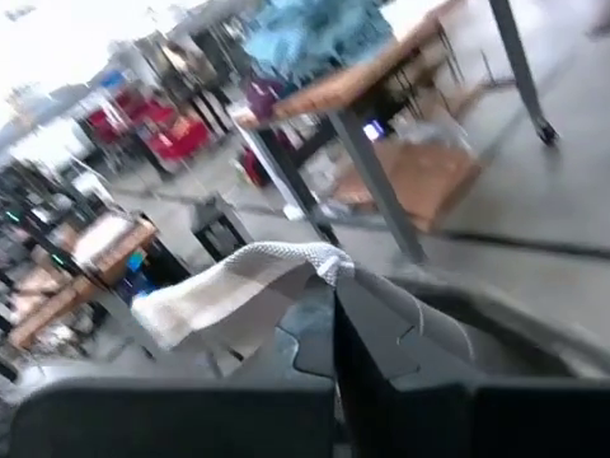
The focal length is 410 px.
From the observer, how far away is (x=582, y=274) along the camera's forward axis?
158.4cm

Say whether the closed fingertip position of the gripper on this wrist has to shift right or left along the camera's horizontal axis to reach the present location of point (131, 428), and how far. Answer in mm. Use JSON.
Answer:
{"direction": "left", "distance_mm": 22}

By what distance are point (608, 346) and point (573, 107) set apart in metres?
1.700

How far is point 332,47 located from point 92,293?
1.611m

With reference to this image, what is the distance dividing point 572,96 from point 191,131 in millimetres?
4138

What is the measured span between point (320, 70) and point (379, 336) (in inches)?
61.51

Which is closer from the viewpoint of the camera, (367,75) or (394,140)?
(367,75)

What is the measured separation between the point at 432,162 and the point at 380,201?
1.551 feet

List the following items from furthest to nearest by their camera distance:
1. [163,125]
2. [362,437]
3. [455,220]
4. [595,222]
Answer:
1. [163,125]
2. [455,220]
3. [595,222]
4. [362,437]

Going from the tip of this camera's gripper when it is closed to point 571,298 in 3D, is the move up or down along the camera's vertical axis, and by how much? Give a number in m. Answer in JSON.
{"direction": "down", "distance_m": 0.235}

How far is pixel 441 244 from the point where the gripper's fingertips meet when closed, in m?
2.150

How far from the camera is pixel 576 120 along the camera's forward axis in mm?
2358

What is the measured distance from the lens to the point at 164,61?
4.877 metres

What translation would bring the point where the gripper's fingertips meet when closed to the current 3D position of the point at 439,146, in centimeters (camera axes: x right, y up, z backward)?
(64.4, 41.8, -191.9)

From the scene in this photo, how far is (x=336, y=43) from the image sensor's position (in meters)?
1.436

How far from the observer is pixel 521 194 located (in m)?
2.115

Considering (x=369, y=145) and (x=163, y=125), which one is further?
(x=163, y=125)

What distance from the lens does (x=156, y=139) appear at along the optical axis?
523.1 centimetres

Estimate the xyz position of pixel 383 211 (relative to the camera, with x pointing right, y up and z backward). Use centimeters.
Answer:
(32.1, 7.1, -172.1)

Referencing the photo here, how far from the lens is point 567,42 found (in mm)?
3158

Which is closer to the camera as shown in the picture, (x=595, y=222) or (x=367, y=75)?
(x=367, y=75)

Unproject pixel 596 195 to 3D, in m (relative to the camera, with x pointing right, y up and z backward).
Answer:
(1.293, 0.150, -1.856)

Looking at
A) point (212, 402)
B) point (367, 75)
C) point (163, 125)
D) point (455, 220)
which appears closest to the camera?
point (212, 402)

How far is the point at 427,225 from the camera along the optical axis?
1.796 metres

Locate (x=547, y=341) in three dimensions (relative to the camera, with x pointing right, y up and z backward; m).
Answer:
(0.835, -0.388, -1.441)

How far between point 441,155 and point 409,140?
0.276 meters

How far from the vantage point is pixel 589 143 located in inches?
84.89
